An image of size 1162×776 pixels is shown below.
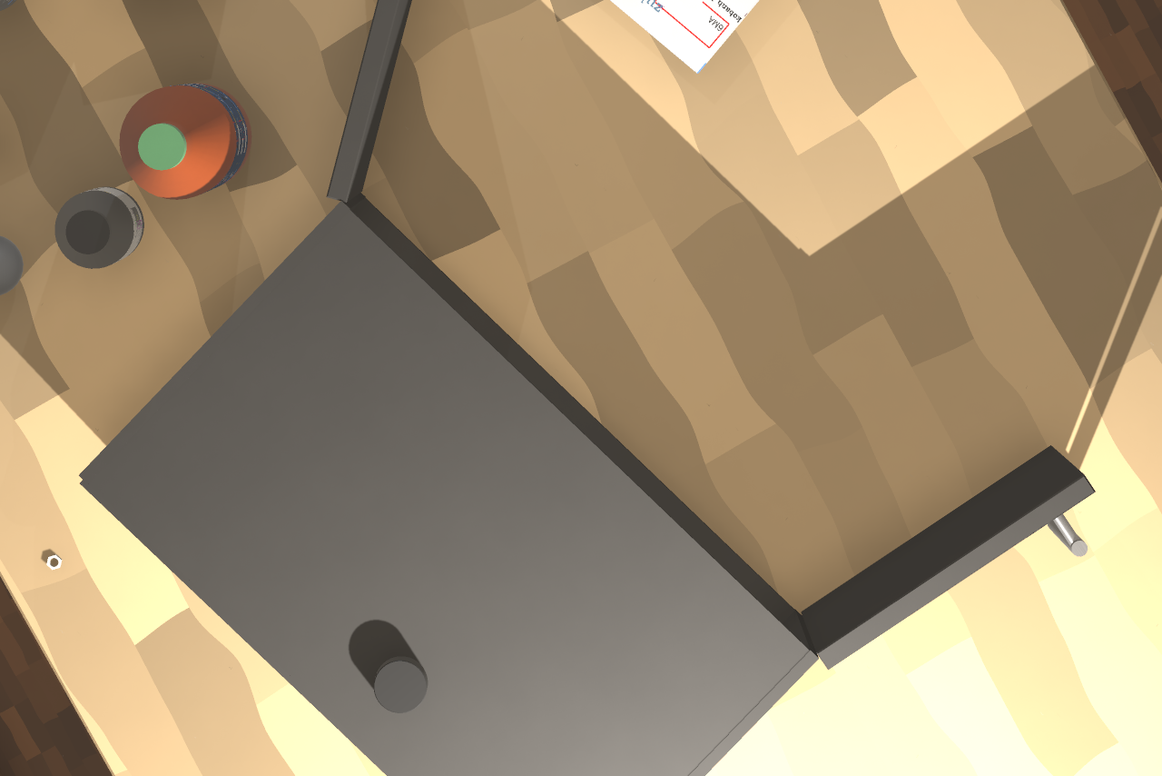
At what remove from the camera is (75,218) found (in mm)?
3307

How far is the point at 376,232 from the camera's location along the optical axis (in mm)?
3430

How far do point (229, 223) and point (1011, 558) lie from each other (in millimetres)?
604

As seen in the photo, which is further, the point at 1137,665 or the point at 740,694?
the point at 1137,665

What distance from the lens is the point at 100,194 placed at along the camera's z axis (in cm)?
334.2

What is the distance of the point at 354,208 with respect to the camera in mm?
3429

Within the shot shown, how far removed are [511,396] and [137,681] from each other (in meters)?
0.419

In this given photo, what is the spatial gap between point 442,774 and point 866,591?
1.090 feet

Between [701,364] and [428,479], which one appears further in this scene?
[701,364]

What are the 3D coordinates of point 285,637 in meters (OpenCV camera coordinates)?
(-0.196, 0.165, 3.226)

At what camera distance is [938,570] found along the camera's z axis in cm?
322.9

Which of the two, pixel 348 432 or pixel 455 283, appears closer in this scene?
pixel 348 432

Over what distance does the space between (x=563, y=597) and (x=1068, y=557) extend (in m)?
0.427

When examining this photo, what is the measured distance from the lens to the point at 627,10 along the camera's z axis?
11.164 feet

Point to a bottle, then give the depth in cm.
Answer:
(184, 140), 314.2 cm

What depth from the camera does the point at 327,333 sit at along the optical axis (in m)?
3.211

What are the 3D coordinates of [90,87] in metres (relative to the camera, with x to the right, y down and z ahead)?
(-0.346, -0.212, 3.431)

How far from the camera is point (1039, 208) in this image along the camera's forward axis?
343.7 centimetres
